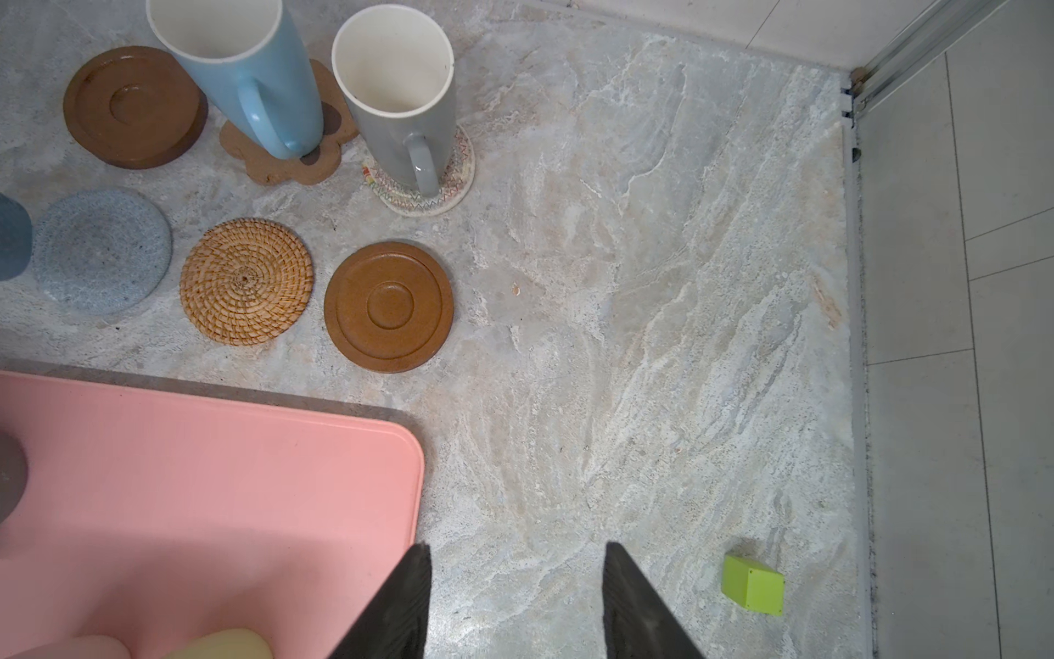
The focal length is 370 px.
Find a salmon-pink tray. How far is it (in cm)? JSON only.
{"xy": [203, 515], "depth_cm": 29.0}
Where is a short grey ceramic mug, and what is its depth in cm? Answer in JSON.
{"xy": [393, 53], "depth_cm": 27.2}
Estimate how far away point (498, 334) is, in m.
0.337
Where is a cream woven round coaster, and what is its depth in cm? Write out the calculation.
Position in the image: (247, 280)
Opposite edges: (246, 218), (246, 345)
Apparent size = 345 - 218 = 127 px
True size: about 10.7 cm
Distance = focal length * true size / apparent size = 370 * 10.7 / 127 = 31.2 cm
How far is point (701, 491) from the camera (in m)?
0.330
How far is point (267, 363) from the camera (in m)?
0.314
